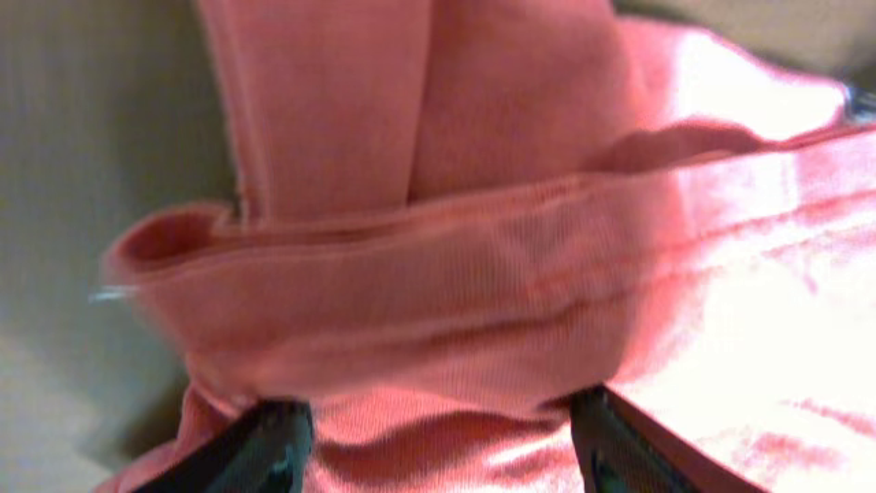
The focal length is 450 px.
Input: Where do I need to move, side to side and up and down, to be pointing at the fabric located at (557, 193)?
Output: right by 2.6 cm; up by 4.0 cm
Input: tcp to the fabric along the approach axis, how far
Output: 2.0 cm
